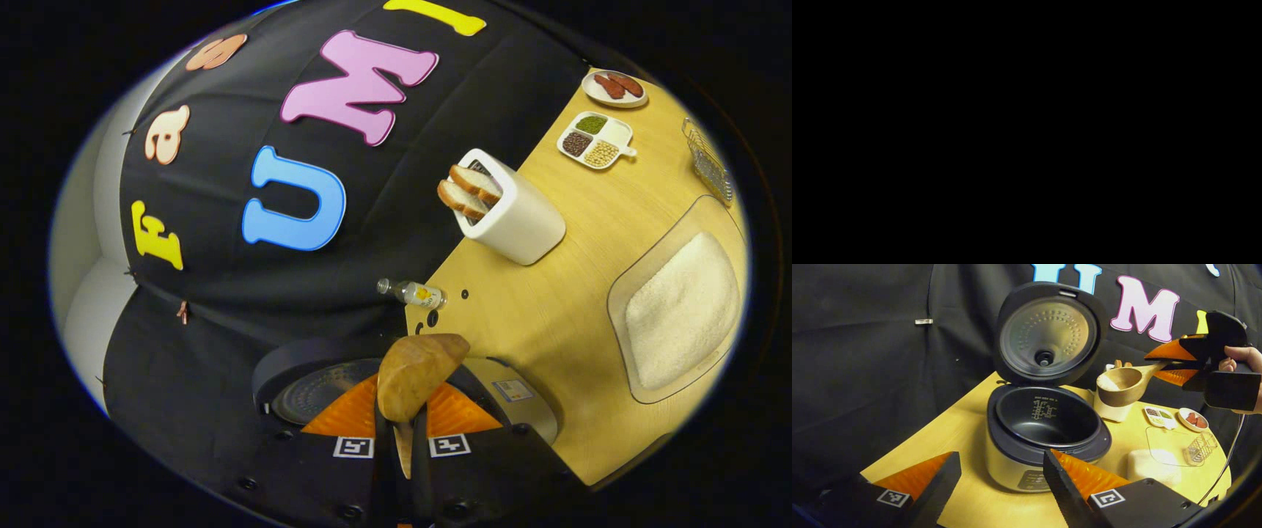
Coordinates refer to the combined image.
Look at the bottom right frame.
Prompt: in the picture how much farther away point (1107, 335) is than point (966, 417)
(Unit: cm) Return JSON.
Response: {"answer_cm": 24.1}

Prompt: What's the range from the camera to point (926, 266), in cm? Return JSON.
Response: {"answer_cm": 59.9}

Prompt: Let me know the depth of the open rice cooker at (1046, 430). (Unit: cm) Return JSON.
Response: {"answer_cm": 47.3}

Prompt: Which of these two is further from the camera: point (939, 303), point (919, 461)? Return JSON.
Response: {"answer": "point (939, 303)"}

Prompt: Please determine whether point (1001, 274) is closer to the camera than point (858, 423). Return JSON.
Response: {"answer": false}

Prompt: what's the real distance the open rice cooker at (1046, 430) to point (926, 266)
(Unit: cm) Return JSON.
Response: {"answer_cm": 96.5}

